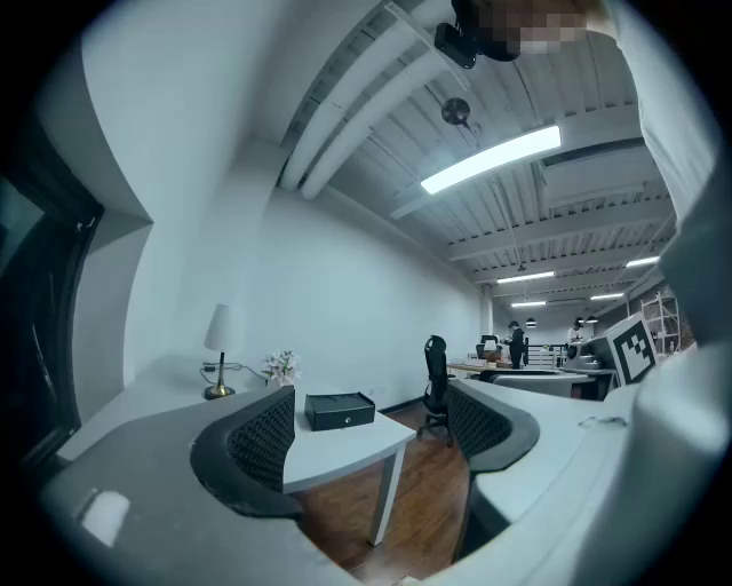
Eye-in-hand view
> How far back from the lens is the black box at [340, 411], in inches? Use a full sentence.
The black box at [340, 411] sits 20.3 inches from the camera.
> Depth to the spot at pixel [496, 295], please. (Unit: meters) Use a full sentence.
The spot at pixel [496, 295] lies at roughly 4.025 meters from the camera.
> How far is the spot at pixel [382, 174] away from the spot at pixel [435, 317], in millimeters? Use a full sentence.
The Euclidean distance from the spot at pixel [382, 174] to the spot at pixel [435, 317] measures 2243 millimeters.
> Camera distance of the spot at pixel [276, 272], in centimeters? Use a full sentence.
The spot at pixel [276, 272] has a depth from the camera of 134.1 centimeters.
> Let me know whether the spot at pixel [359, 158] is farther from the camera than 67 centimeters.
Yes
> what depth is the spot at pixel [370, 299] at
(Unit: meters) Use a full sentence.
From the lens, the spot at pixel [370, 299] is about 1.937 meters away.
